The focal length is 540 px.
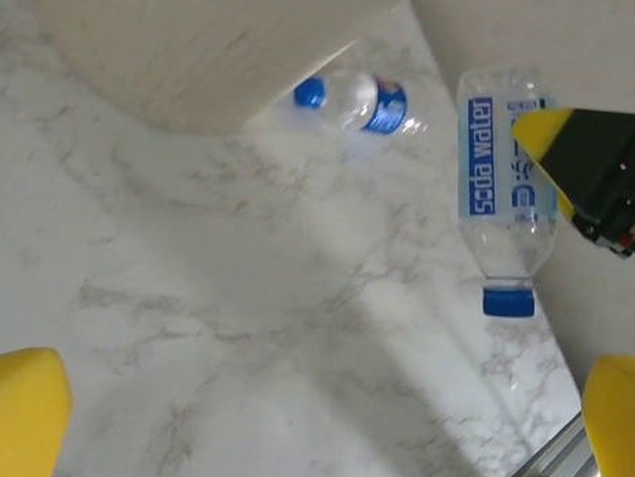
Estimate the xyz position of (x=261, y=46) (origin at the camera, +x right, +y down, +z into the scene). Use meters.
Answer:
(-0.035, -0.118, 0.326)

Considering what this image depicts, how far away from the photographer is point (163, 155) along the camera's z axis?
1.348ft

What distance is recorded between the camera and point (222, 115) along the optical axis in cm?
40.8

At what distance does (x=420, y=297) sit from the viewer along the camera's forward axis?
21.58 inches

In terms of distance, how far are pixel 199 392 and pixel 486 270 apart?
0.21 metres

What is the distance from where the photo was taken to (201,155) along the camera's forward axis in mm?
434

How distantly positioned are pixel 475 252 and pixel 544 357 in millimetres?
372

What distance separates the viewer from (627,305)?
686 millimetres

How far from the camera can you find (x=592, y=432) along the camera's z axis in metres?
0.09

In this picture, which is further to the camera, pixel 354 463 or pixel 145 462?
pixel 354 463

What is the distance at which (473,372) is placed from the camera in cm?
55.8

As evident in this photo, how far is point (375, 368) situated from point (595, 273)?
1.310ft

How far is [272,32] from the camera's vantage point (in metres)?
0.31

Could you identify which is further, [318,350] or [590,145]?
[318,350]

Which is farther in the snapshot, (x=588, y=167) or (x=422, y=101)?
(x=422, y=101)

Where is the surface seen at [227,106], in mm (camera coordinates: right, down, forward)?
(-66, -97, 395)

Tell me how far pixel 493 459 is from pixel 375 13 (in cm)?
43.2
